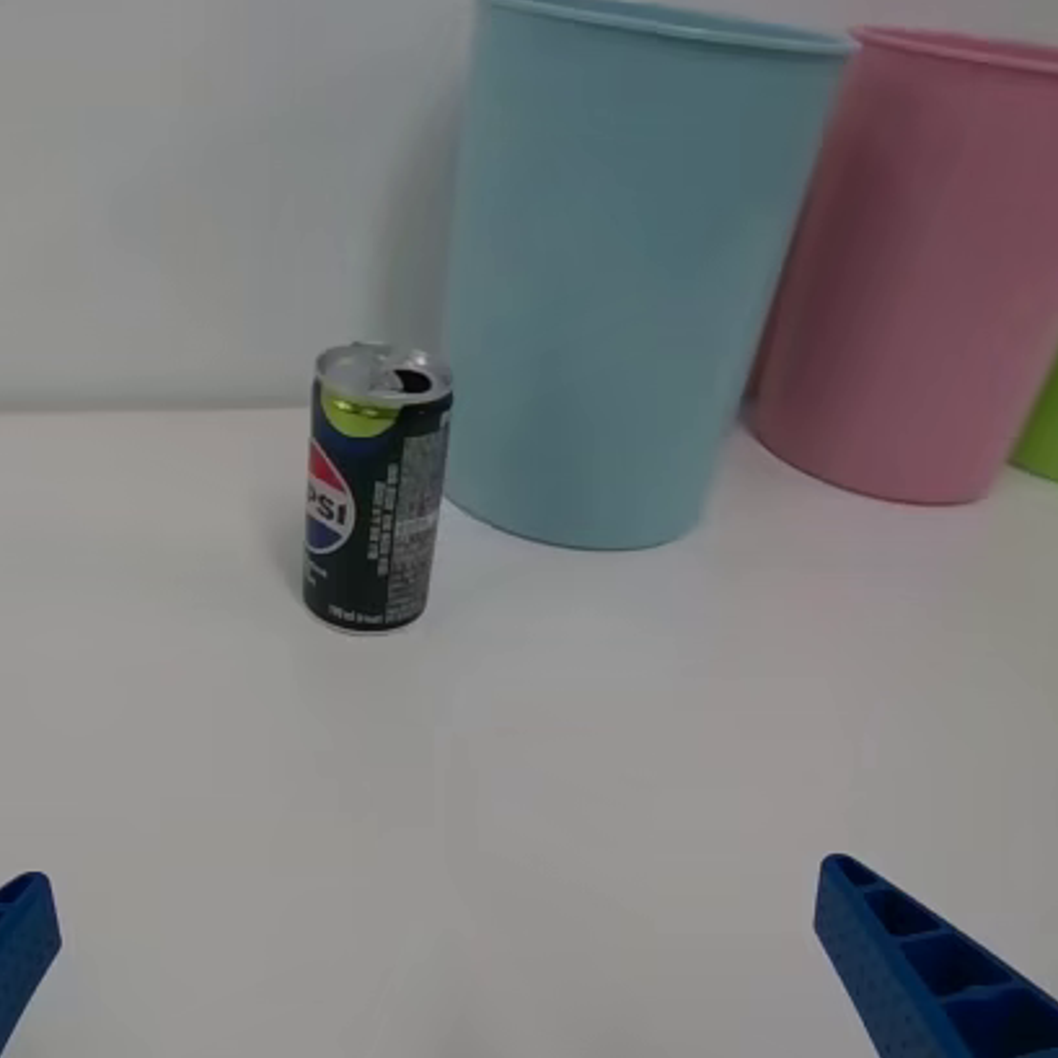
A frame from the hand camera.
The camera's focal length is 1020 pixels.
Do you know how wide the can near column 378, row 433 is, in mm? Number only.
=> 50
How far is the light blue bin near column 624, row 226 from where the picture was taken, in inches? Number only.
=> 15.8
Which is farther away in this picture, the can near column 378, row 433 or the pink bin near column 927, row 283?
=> pink bin
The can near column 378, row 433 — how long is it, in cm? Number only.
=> 11.1
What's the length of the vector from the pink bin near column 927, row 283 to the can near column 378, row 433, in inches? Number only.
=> 12.7
